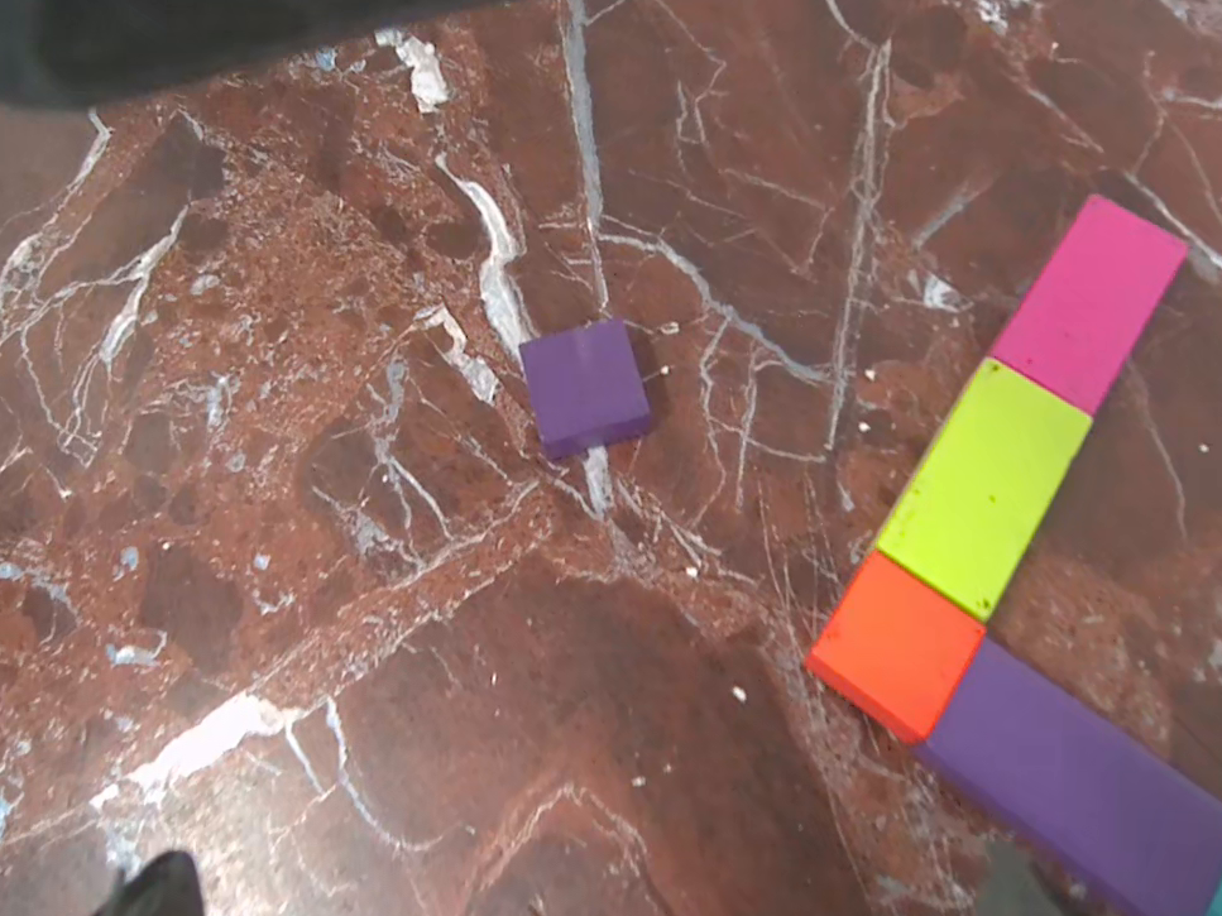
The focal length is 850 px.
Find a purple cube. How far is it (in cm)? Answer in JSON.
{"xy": [581, 368], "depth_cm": 23.3}
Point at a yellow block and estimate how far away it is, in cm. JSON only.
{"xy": [969, 509], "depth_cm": 21.1}
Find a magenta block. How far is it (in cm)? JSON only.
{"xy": [1079, 320], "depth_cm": 22.8}
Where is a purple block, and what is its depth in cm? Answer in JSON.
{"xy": [1036, 757], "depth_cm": 19.0}
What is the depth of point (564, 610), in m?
0.22
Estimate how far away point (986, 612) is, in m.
0.20
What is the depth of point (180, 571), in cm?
23.5
